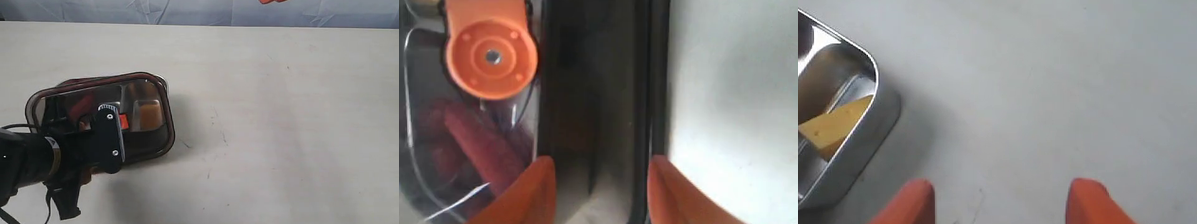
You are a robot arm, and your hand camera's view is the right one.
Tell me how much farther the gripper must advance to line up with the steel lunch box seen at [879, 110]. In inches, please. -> The steel lunch box seen at [879, 110] is 10.1 in ahead.
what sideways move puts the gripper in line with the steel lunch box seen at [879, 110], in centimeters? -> It's 10.1 cm left.
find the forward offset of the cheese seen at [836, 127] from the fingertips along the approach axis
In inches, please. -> The cheese seen at [836, 127] is 9.7 in ahead.
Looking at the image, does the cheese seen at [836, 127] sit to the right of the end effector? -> No.
